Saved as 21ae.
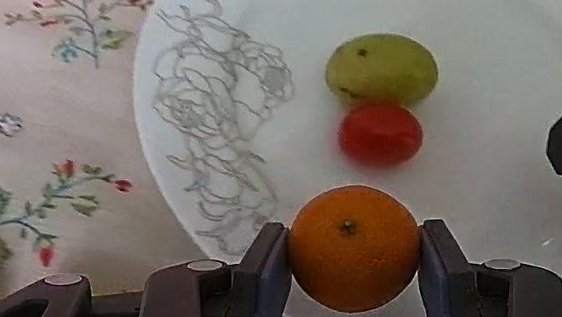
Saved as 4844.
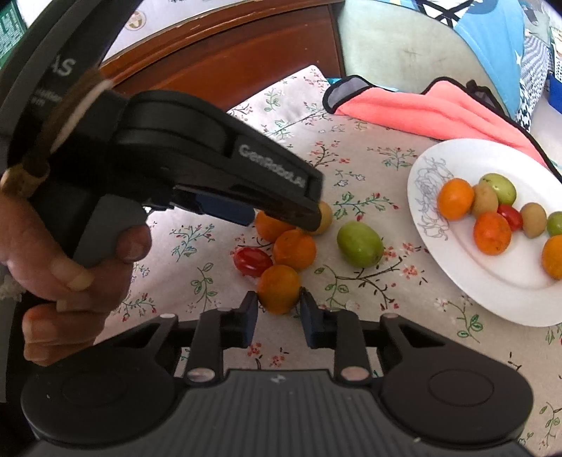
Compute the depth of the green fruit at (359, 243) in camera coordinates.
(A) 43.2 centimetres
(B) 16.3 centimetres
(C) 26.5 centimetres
B
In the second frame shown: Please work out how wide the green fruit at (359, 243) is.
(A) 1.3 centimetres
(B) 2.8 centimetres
B
